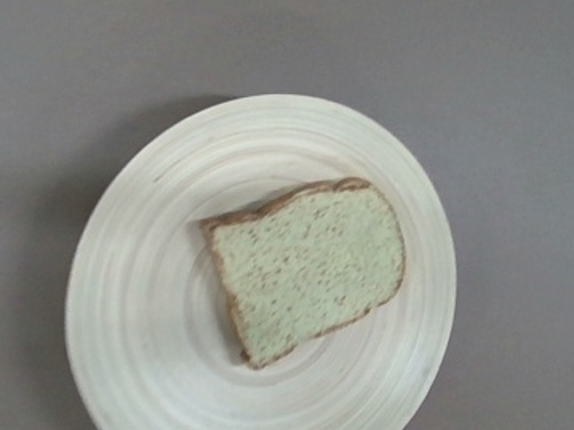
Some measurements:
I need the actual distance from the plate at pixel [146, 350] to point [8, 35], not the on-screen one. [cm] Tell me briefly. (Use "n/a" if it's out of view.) Close to 22.3 centimeters.
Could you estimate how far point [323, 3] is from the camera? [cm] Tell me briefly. Around 48.1 centimeters.
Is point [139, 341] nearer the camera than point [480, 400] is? Yes
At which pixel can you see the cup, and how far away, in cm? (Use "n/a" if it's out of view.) n/a
